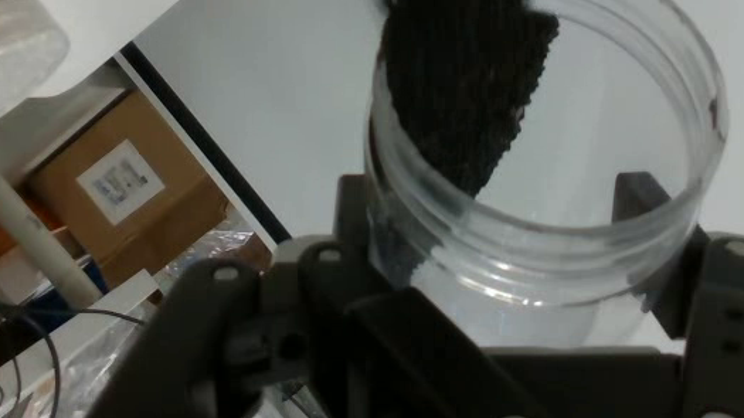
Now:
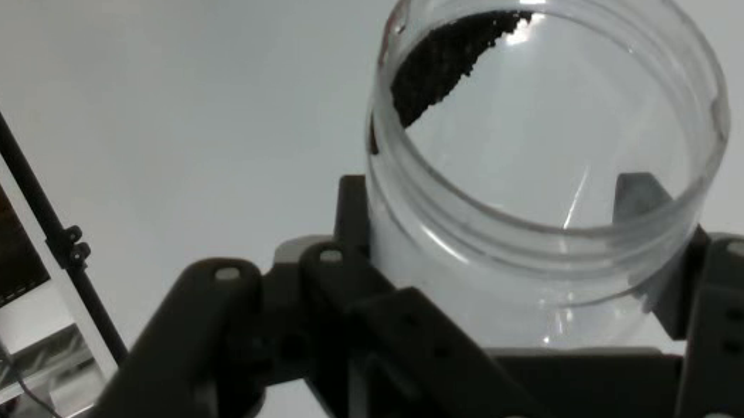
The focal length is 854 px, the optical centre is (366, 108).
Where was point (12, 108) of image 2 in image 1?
[281, 203]
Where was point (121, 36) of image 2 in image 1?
[357, 118]
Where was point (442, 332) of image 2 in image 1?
on the gripper
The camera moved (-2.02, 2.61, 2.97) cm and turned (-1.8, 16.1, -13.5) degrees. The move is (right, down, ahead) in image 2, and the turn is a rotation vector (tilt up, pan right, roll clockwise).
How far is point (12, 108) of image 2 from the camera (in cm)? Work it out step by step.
Same point in image 1: (281, 203)
Lens distortion: small
With the camera's turn undone = (281, 203) rotated by (1.8, -16.1, 13.5) degrees = (9, 128)
Disparity in y = 128 − 108 = 20 px
Pixels from centre = 128 − 108 = 20 px
Depth = (focal length × move down − pixels from centre × move ahead) / disparity = (854 × 2.61 − 20 × 2.97) / 20 = (2228.94 − 59.4) / 20 = 2169.54 / 20 = 108.5 cm
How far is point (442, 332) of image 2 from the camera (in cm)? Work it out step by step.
Same point in image 1: it moves with the camera, so can't triangulate
Depth ≈ 11.1 cm
